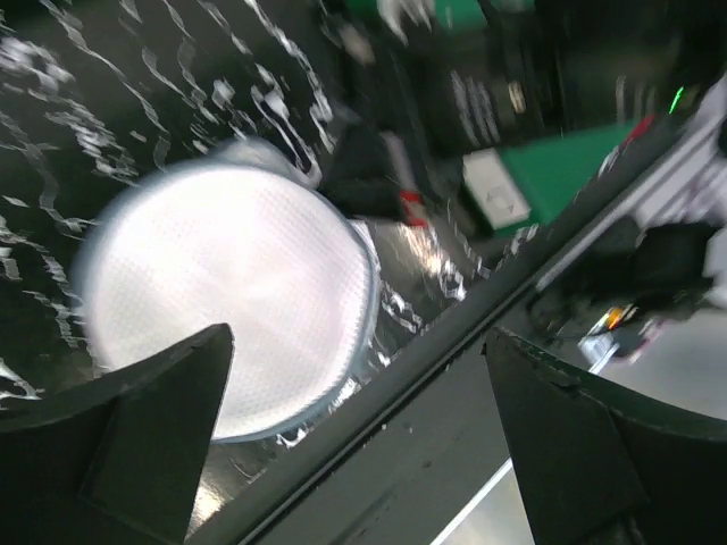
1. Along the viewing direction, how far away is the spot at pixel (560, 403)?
The spot at pixel (560, 403) sits 9.3 centimeters from the camera.
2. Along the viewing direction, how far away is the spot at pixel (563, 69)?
The spot at pixel (563, 69) sits 16.9 centimeters from the camera.
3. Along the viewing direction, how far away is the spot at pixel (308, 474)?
The spot at pixel (308, 474) sits 39.5 centimeters from the camera.
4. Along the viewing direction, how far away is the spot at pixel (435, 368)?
The spot at pixel (435, 368) sits 44.2 centimeters from the camera.
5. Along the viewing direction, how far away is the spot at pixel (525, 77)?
The spot at pixel (525, 77) sits 17.6 centimeters from the camera.
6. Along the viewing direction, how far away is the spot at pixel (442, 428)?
The spot at pixel (442, 428) sits 43.2 centimeters from the camera.
